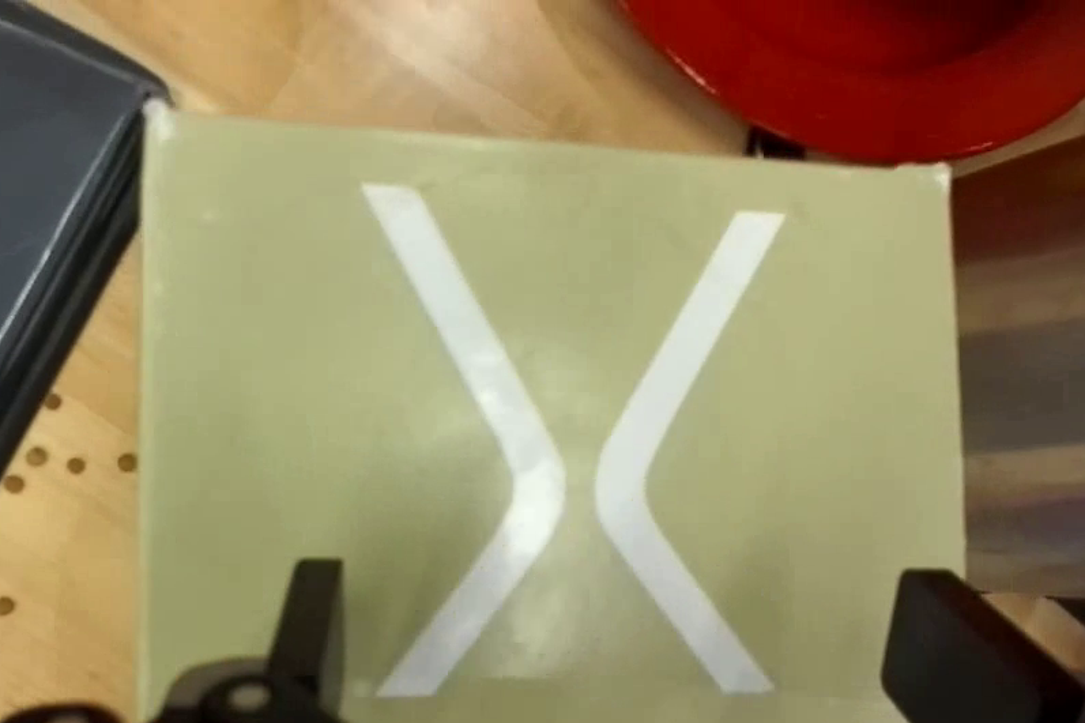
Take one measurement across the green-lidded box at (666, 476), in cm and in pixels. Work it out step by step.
Actual span ~ 15.9 cm
Edges: (141, 435), (961, 500)
Span in the image = sqrt((961 - 141)**2 + (500 - 435)**2) = 823 px
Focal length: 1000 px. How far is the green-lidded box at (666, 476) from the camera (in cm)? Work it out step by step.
Distance = focal length * actual span / span in the image = 1000 * 15.9 / 823 = 19.3 cm
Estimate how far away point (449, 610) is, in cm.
17.8
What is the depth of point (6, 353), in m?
0.32
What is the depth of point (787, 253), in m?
0.20
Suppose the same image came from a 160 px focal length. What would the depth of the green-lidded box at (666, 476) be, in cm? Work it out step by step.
Distance = focal length * actual span / span in the image = 160 * 15.9 / 823 = 3.1 cm
